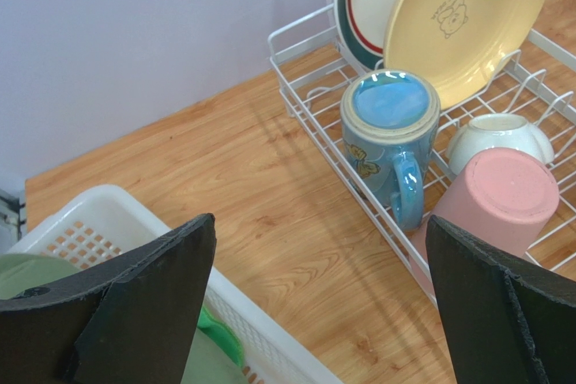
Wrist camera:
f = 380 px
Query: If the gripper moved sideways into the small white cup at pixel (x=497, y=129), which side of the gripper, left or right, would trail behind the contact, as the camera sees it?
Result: Left
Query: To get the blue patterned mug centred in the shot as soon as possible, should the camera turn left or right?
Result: Right
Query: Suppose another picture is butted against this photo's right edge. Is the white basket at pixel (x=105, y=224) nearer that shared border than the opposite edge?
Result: No
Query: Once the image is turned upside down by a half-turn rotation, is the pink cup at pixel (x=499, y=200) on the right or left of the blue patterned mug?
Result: Left
